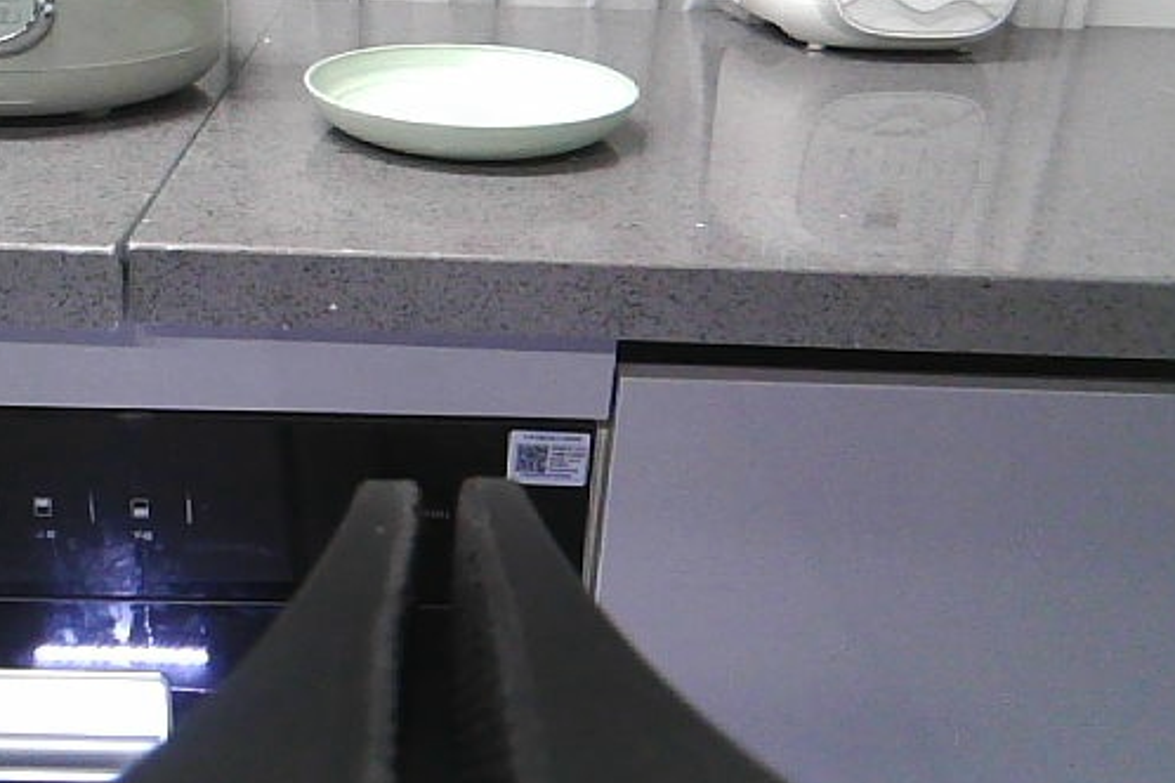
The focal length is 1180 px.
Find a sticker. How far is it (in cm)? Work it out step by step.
Location: (541, 458)
Endpoints: (508, 457), (588, 460)
Size in the image = √((588 - 508)² + (460 - 457)²) = 80 px
True size ≈ 3.9 cm
Distance = focal length · true size / size in the image = 1180 · 3.9 / 80 = 57.5 cm
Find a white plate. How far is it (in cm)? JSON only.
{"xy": [440, 100], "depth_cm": 73.6}
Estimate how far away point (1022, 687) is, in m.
0.623
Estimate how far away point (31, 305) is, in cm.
51.5
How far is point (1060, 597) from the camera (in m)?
0.599
